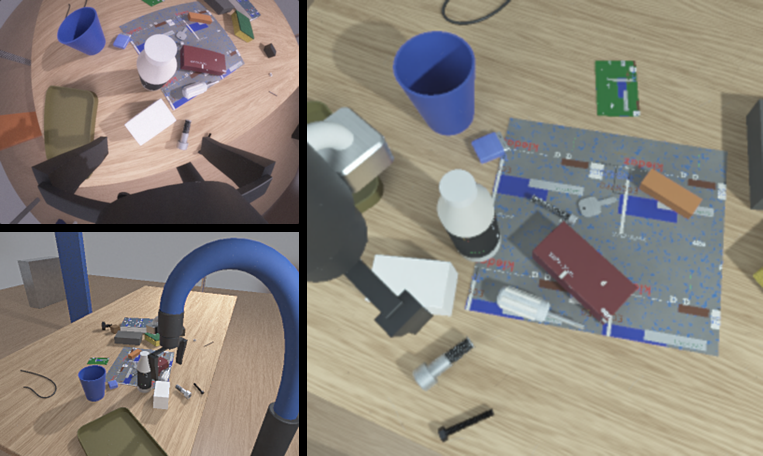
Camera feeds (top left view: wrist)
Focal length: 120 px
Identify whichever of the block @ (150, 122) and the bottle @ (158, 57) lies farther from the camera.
The block
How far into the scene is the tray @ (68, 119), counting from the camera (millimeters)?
236 millimeters
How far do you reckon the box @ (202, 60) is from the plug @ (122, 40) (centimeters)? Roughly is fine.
18 centimeters
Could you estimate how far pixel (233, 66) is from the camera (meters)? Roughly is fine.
0.24 meters
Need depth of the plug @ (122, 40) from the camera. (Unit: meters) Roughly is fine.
0.22 meters
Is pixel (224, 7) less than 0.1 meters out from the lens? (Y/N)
N
